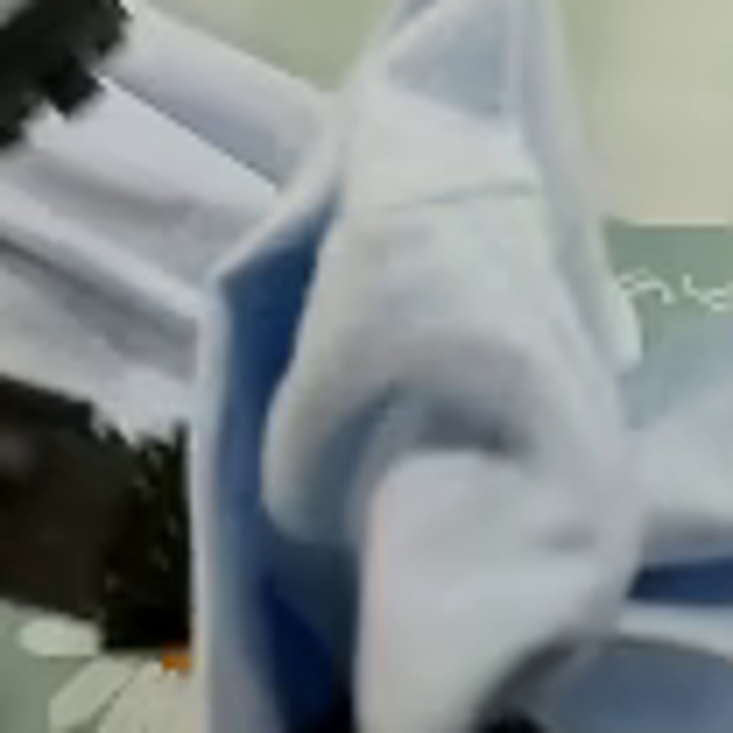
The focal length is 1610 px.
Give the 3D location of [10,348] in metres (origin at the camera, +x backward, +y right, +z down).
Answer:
(-0.541, -0.118, -0.006)

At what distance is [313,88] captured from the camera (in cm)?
51.1

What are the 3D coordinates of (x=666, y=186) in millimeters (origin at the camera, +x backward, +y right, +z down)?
(-468, 87, -52)

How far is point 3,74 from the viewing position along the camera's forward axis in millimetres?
435

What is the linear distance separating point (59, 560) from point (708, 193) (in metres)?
0.21

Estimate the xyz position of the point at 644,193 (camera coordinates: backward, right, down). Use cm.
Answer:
(-46.9, 8.1, -5.0)

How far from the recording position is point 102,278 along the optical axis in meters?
0.53

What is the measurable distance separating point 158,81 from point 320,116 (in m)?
0.06

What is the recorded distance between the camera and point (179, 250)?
523 mm

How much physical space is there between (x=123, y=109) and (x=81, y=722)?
20.0 cm

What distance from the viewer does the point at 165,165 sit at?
527 mm

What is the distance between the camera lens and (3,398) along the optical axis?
43.0cm

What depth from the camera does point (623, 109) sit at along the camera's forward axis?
0.47 meters

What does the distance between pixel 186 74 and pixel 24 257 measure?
0.08m

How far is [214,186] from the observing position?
52.0 centimetres

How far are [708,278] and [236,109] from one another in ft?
0.53

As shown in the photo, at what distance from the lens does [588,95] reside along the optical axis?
479 millimetres
